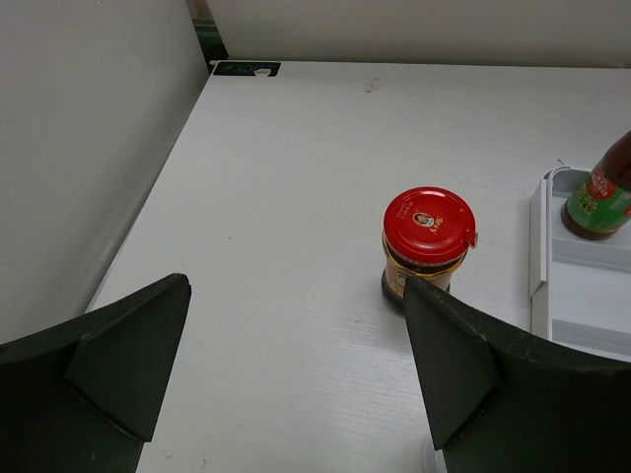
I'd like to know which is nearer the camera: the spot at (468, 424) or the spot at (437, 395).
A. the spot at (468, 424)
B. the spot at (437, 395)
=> A
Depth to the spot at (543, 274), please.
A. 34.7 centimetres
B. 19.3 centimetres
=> A
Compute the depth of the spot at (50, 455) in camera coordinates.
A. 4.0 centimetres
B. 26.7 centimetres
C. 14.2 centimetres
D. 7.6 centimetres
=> D
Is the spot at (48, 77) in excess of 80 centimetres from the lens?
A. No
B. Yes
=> A
